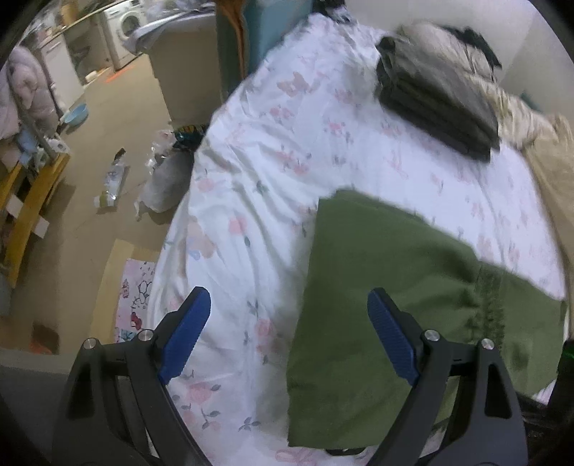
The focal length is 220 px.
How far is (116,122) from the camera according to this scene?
3.043 feet

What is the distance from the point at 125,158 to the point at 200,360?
3.476 ft

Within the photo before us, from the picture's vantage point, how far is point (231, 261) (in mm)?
196

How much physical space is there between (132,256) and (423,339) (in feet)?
2.166

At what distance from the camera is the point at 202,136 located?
25.27 inches

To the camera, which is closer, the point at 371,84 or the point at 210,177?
the point at 210,177

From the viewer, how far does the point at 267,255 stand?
209 mm

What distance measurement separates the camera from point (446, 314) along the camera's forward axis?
15.0 cm

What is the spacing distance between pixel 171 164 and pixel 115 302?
474 millimetres

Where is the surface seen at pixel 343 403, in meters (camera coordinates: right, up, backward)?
(0.041, -0.130, -0.124)

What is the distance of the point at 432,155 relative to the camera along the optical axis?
32.3cm

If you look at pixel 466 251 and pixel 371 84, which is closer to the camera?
pixel 466 251

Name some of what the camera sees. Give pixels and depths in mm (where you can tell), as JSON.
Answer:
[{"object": "ribbed waistband", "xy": [489, 297]}, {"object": "grey bag", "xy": [165, 179], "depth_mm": 651}, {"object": "wooden rack", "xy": [32, 193]}, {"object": "floral bed sheet", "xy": [269, 179], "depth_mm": 246}]

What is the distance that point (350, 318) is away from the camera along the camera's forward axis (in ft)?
0.500

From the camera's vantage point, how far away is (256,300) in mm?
190

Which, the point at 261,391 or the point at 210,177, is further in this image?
the point at 210,177

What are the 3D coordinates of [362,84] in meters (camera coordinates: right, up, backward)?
(0.152, 0.296, -0.360)

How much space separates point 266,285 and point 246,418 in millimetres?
128
